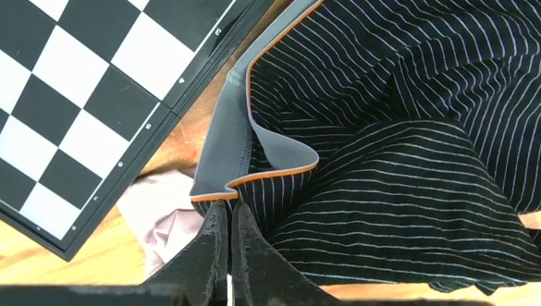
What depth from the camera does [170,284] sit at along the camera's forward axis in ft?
0.241

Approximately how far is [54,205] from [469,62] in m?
0.276

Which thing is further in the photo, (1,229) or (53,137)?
(1,229)

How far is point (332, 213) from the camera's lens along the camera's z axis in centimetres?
18.0

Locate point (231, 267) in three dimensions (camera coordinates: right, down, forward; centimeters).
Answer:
(-0.9, 2.6, 9.0)

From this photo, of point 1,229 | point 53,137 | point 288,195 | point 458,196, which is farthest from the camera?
point 1,229

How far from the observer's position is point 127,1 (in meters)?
0.209

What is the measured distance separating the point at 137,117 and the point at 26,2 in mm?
87

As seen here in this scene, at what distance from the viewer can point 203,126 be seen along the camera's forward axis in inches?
10.33

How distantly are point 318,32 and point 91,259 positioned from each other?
253 millimetres

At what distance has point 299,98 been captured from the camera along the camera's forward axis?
0.774 feet

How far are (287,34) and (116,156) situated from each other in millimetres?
131

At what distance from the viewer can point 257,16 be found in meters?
0.211

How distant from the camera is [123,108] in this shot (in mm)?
237

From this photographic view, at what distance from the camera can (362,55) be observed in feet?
0.734

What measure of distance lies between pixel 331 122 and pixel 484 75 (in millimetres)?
81

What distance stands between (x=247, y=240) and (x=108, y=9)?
169mm

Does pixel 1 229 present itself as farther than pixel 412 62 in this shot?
Yes

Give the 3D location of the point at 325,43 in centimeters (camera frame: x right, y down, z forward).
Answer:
(2.9, -6.0, 22.4)

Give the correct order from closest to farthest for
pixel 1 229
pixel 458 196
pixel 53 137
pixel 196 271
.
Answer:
pixel 196 271, pixel 458 196, pixel 53 137, pixel 1 229

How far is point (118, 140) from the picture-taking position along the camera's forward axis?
246mm

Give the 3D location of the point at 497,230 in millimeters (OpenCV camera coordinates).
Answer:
(107, 37, 198)

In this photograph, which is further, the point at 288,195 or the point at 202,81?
the point at 202,81
